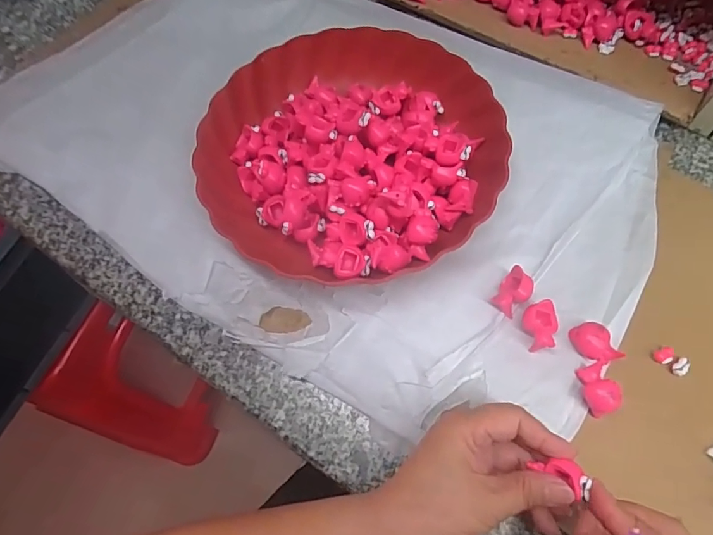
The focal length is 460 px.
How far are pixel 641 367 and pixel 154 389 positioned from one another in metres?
0.77

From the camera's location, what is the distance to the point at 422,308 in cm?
34.1

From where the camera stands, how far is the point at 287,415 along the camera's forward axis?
0.34 m

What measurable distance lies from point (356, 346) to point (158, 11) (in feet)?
1.34

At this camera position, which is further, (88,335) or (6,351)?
(88,335)

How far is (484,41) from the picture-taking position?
0.45m

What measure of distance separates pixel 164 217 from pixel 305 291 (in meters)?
0.14

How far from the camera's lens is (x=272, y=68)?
1.348ft

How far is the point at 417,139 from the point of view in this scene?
0.37 meters

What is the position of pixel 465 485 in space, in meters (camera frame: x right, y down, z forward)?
(0.063, 0.122, 0.259)

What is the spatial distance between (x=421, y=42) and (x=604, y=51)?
187 mm

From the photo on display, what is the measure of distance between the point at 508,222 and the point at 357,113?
152 mm

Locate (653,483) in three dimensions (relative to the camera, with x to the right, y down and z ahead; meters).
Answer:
(0.195, 0.141, 0.290)

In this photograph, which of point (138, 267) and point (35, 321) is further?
point (35, 321)

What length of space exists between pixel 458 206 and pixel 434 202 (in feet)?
0.06

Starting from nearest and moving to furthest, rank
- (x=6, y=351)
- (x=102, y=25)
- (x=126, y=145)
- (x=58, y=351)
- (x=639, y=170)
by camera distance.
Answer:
1. (x=639, y=170)
2. (x=126, y=145)
3. (x=102, y=25)
4. (x=6, y=351)
5. (x=58, y=351)

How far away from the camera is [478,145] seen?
38.2 cm

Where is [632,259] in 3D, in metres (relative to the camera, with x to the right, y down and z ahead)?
(0.217, -0.006, 0.344)

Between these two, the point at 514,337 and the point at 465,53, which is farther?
the point at 465,53

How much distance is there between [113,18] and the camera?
1.595ft

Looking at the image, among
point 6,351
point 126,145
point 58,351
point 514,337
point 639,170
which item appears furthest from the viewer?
point 58,351

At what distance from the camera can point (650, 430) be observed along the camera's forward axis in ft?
0.99

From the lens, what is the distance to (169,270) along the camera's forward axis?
0.38 meters
